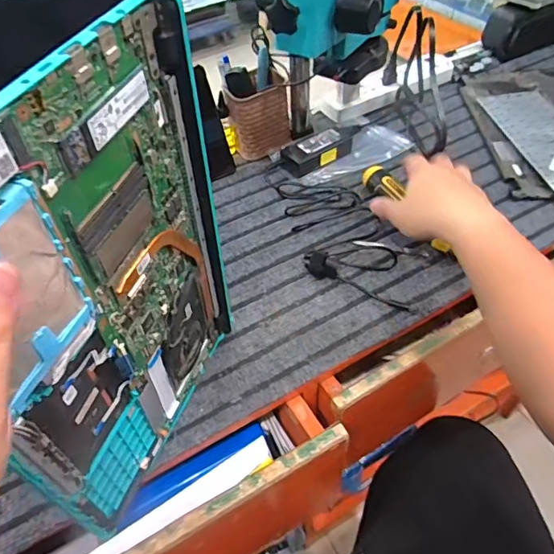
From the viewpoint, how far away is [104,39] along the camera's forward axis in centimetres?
25.0

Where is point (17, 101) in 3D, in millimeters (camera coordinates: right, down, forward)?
(-112, -76, 206)

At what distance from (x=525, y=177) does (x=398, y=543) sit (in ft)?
1.766

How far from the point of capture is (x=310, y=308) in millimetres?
569

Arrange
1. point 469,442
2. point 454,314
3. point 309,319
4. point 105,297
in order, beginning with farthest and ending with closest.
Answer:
point 454,314 → point 469,442 → point 309,319 → point 105,297

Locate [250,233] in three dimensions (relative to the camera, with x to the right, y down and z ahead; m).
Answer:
(-0.036, -0.059, 0.656)

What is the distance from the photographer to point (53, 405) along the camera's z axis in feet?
0.937

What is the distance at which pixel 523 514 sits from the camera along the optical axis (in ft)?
1.900

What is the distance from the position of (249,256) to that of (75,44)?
407 millimetres

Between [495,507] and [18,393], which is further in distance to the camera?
[495,507]

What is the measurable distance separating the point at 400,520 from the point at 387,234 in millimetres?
387

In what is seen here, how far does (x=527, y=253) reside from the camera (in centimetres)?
43.0

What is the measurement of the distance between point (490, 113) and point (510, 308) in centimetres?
49.8

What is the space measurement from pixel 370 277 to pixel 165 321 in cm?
29.7

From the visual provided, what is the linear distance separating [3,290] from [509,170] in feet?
2.329

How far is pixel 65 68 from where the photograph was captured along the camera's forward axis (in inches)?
8.98

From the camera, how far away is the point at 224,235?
65.6cm

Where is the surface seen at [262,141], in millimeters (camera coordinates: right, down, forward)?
(-22, -207, 738)

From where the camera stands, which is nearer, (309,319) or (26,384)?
(26,384)

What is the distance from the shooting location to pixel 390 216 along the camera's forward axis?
0.538 meters

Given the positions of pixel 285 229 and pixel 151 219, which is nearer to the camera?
pixel 151 219

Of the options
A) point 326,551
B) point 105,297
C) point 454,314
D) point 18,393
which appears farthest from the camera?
point 326,551

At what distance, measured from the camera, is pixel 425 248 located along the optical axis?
0.612m
